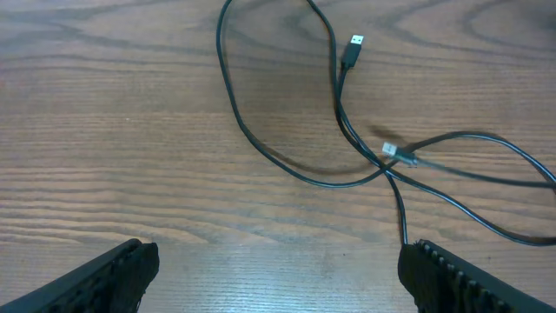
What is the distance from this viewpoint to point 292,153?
311 millimetres

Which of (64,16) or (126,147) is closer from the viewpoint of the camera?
(126,147)

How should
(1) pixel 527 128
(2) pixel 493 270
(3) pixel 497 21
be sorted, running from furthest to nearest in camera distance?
(3) pixel 497 21 > (1) pixel 527 128 > (2) pixel 493 270

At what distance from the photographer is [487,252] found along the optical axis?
0.288 m

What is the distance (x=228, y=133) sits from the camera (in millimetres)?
316

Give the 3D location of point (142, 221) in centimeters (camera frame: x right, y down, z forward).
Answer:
(-14.8, 6.9, 30.2)

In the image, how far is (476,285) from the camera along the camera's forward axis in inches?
2.55

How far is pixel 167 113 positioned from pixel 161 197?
96 millimetres

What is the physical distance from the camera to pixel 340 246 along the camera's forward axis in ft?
0.961

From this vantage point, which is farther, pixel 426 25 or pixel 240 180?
pixel 426 25

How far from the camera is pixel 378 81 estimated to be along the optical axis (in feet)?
1.059

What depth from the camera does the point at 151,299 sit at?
0.288 m

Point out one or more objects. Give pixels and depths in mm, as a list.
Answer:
- small plug (395, 151): 308 mm

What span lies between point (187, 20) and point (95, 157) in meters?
0.194

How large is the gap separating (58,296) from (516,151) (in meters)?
0.395

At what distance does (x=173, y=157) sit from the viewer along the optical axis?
31.3 cm

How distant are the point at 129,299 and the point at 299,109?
26.5cm

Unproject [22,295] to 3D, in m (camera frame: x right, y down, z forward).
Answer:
(-0.268, 0.143, 0.291)
